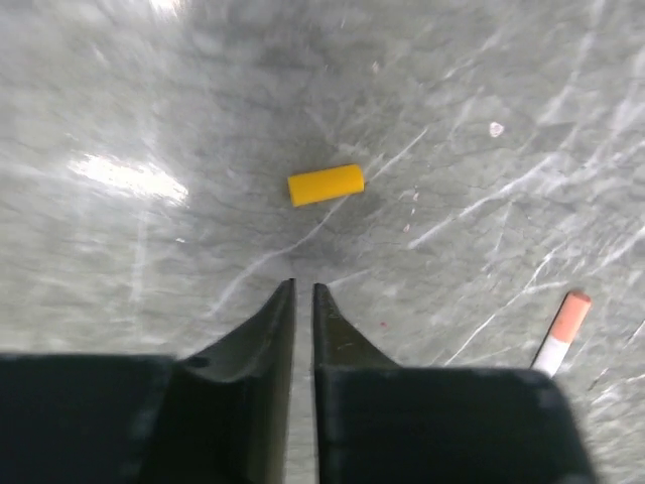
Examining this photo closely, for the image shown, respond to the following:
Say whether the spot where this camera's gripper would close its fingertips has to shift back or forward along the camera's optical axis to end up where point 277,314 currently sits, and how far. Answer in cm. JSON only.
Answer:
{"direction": "back", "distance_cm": 4.3}

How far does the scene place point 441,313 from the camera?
0.722 ft

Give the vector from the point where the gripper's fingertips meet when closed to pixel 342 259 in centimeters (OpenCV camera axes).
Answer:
(1.6, -1.0, 4.1)

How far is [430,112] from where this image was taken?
0.546 feet

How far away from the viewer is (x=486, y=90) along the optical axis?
167mm

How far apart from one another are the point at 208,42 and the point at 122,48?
29 mm

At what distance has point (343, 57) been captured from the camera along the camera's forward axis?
0.150 m

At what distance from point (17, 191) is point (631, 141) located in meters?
0.274

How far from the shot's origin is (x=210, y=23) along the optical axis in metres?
0.136

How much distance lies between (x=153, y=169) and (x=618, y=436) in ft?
1.323

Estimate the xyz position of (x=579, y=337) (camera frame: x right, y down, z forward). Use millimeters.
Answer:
(170, 61, 256)

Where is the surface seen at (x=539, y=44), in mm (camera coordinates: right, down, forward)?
(91, -83, 162)

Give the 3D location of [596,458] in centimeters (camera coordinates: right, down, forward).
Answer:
(23.6, 18.3, 33.4)

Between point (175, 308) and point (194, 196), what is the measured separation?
5.7 cm

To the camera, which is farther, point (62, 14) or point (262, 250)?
point (262, 250)

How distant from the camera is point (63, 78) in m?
0.135

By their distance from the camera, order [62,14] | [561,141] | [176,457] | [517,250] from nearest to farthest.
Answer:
1. [176,457]
2. [62,14]
3. [561,141]
4. [517,250]

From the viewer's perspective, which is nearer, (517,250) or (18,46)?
(18,46)

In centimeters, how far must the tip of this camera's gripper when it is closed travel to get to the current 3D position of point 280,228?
3.9

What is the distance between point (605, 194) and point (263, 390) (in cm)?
22.1

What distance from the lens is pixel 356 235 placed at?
186 mm

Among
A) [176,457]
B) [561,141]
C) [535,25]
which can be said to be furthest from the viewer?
[561,141]

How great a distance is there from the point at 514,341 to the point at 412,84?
17.2 centimetres

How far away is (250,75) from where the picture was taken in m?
0.146

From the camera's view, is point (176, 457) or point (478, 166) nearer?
point (176, 457)

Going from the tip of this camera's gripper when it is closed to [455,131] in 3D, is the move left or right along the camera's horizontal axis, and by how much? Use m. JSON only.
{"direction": "right", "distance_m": 0.065}

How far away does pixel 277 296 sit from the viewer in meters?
0.123
